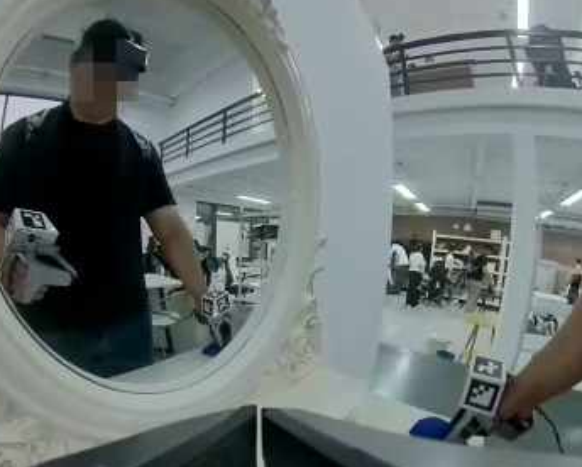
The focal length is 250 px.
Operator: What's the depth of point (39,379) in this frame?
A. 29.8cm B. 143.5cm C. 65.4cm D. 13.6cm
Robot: D. 13.6cm
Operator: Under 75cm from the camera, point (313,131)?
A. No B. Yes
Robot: B. Yes
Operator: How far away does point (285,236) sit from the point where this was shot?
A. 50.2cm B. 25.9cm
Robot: A. 50.2cm
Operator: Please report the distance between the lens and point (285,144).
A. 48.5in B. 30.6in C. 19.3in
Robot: C. 19.3in
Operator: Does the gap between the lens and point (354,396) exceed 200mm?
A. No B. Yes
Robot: B. Yes
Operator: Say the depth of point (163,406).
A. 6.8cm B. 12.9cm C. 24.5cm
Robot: C. 24.5cm
